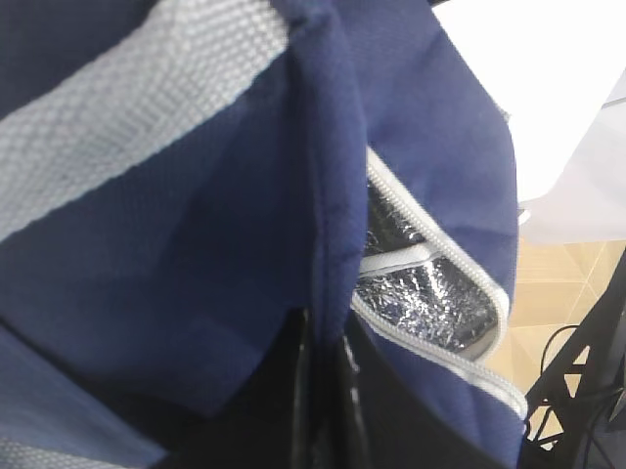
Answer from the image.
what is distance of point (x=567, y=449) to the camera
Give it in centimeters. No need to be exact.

Approximately 52 centimeters.

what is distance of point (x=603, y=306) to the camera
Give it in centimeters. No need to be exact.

Approximately 52 centimeters.

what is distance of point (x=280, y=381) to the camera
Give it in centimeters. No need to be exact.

Approximately 8 centimeters.

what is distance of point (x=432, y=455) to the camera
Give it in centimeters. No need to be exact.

Approximately 6 centimeters.

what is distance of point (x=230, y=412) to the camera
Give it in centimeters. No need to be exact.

Approximately 7 centimeters.

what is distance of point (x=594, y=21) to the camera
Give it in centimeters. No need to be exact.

Approximately 52 centimeters.

